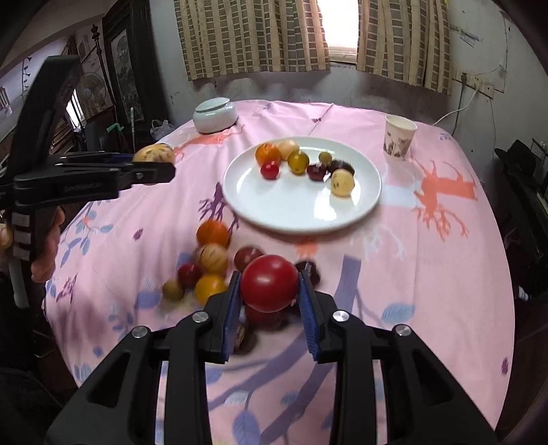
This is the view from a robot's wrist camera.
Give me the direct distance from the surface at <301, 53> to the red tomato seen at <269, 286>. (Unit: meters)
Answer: 1.082 m
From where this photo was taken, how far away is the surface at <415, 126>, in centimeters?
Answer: 32.0 cm
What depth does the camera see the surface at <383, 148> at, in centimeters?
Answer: 40.7 cm
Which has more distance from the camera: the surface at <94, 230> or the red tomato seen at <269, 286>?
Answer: The surface at <94, 230>
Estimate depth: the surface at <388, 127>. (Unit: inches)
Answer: 13.4 in
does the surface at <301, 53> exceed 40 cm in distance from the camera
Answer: Yes
